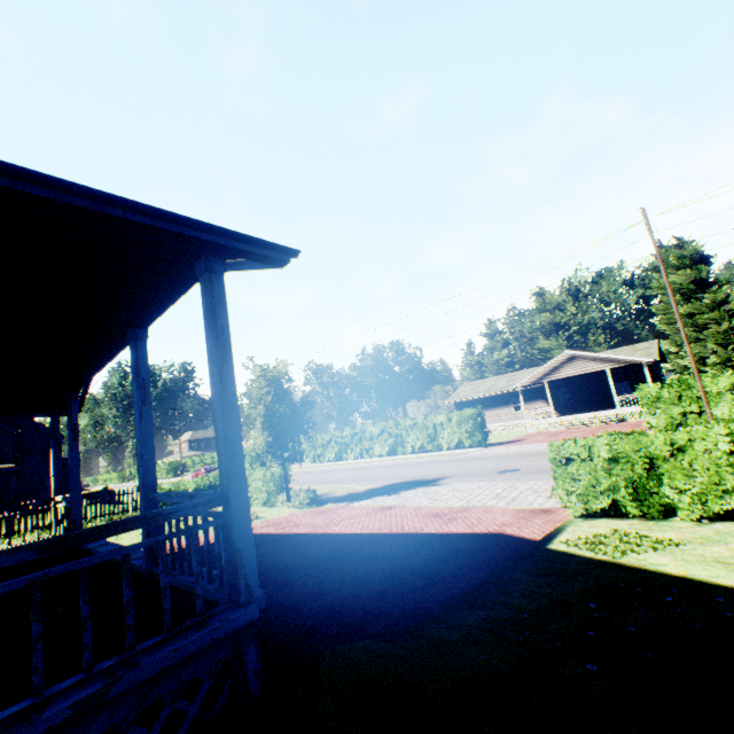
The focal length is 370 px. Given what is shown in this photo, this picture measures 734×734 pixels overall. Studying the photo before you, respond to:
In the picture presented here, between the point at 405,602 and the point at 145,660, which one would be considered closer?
the point at 145,660

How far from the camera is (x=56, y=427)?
10367 mm

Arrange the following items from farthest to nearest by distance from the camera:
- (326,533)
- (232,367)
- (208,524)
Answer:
(326,533) → (232,367) → (208,524)

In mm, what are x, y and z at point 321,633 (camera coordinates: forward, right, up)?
(4309, -532, -3130)

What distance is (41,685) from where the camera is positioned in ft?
7.77

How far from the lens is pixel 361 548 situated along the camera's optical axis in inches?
314

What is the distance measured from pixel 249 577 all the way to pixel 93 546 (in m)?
6.12

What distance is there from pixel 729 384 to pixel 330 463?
30361mm

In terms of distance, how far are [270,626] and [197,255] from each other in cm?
456

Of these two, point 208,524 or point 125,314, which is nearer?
point 208,524

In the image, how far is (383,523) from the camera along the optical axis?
10500 mm

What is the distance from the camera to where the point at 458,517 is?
10.1 m

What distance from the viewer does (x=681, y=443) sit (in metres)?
7.53

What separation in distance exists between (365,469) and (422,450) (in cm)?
672

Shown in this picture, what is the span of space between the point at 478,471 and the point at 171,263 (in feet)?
55.4

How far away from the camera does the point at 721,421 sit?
7.79 metres

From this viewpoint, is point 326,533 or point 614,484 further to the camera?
point 326,533

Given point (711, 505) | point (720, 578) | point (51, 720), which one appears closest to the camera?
point (51, 720)

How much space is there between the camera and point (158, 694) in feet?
9.20

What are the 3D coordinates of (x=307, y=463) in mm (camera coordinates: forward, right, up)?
(44906, -7227, -11858)

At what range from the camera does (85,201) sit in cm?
269

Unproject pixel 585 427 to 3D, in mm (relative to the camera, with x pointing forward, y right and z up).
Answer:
(30797, 18334, -5053)

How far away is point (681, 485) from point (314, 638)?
25.2 ft
